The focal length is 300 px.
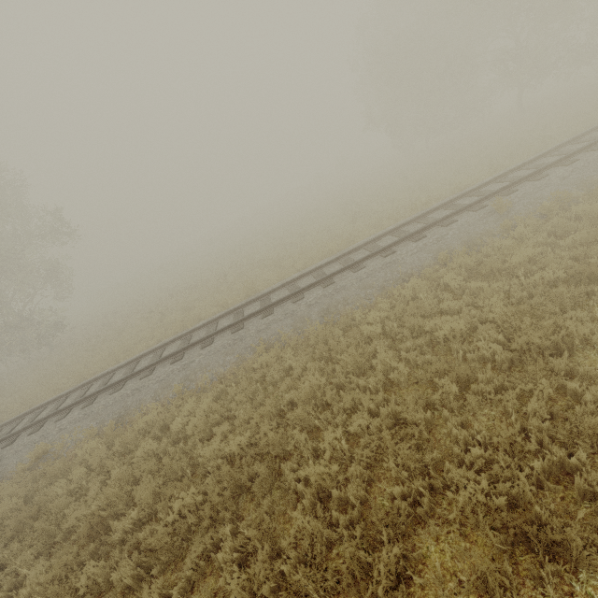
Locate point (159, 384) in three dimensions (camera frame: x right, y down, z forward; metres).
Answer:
(-4.71, 2.88, 10.09)

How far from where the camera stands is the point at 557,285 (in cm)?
675

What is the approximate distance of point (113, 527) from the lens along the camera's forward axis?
5.84 metres

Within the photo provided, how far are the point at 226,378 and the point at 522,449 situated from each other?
7.28 metres

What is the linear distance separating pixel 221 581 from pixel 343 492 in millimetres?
2067

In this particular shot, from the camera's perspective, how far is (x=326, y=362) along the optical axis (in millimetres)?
8000

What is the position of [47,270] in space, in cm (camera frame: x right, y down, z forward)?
(-2096, -237, 2489)

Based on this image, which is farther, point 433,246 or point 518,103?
point 518,103

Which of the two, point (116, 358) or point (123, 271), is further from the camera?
point (123, 271)

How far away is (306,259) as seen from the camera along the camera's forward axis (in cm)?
1617

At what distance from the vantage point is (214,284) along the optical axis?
2106 cm

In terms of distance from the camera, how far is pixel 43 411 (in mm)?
12375

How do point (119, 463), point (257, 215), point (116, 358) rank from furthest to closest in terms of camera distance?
point (257, 215) > point (116, 358) > point (119, 463)

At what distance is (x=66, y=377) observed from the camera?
1666 cm

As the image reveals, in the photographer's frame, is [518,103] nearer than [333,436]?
No

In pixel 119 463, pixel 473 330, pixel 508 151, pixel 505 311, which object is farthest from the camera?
pixel 508 151

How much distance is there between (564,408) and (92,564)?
8107 mm

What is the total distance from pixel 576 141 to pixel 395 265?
10.2m

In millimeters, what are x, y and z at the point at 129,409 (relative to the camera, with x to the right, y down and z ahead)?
(-5446, 3556, 9602)

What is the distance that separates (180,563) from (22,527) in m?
4.94

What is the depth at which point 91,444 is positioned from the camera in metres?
8.46
